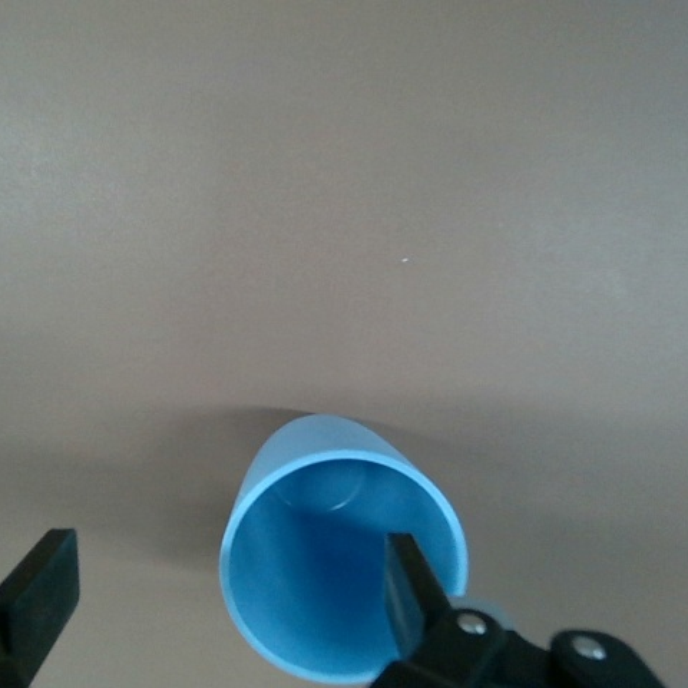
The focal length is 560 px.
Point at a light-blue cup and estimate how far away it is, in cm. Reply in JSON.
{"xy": [328, 488], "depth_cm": 27.9}
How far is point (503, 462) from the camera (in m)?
0.279
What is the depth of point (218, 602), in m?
0.287
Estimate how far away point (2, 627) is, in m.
0.113
